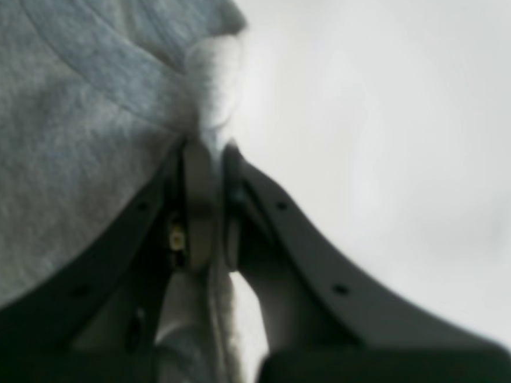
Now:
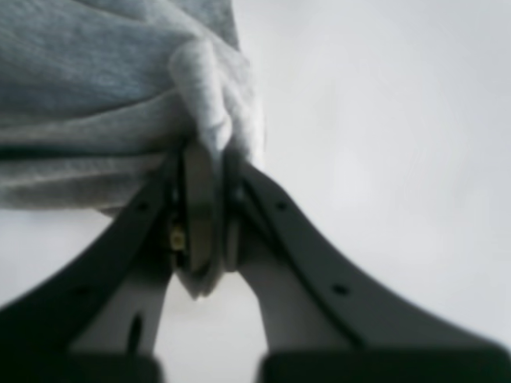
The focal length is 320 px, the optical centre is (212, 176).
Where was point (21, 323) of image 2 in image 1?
on the gripper
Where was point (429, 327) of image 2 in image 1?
on the gripper
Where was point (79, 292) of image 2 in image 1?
on the gripper
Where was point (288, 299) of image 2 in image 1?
on the gripper
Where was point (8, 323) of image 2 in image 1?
on the gripper
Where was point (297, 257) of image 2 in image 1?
on the gripper
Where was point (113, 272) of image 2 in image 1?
on the gripper
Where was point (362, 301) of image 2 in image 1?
on the gripper
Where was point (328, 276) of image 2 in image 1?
on the gripper
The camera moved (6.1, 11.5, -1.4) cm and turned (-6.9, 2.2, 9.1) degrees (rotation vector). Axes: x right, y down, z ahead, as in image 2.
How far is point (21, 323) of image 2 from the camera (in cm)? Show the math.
Match in image 1: it moves with the camera, so can't triangulate
Depth ≈ 5.1 cm
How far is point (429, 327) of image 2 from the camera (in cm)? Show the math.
Match in image 1: it moves with the camera, so can't triangulate
Depth ≈ 5.1 cm
